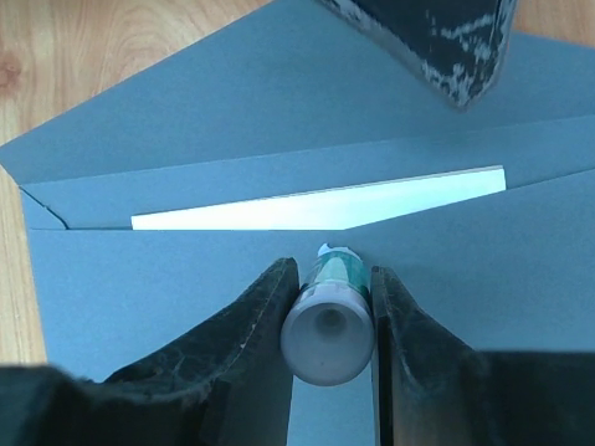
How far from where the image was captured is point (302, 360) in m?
0.111

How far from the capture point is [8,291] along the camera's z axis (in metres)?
0.201

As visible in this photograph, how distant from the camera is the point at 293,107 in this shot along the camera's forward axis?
0.183m

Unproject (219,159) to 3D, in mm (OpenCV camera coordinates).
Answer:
(-26, -22, 188)

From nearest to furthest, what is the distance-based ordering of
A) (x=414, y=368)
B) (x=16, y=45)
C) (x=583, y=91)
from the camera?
(x=414, y=368) → (x=583, y=91) → (x=16, y=45)

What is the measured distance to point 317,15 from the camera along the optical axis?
0.179 m

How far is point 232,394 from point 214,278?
0.118 meters

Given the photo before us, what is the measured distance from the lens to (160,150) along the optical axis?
0.190 m

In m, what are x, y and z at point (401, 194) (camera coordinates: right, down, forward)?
(0.036, -0.010, 0.182)

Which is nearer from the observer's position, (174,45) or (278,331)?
(278,331)

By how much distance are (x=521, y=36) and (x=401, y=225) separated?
7.6cm

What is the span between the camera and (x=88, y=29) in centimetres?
18.8

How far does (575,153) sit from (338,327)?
0.382ft

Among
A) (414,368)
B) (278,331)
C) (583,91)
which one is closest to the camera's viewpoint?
(414,368)

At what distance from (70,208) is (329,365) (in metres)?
0.125

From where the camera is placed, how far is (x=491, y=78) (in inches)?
4.39

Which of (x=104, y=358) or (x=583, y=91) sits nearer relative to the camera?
(x=583, y=91)

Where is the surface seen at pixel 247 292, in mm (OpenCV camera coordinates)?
(-11, 16, 125)

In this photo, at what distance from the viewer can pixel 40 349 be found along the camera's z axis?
202 mm

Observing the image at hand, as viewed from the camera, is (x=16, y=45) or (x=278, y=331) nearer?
(x=278, y=331)

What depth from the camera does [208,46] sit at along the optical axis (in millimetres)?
184

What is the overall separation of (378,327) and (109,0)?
0.494 ft
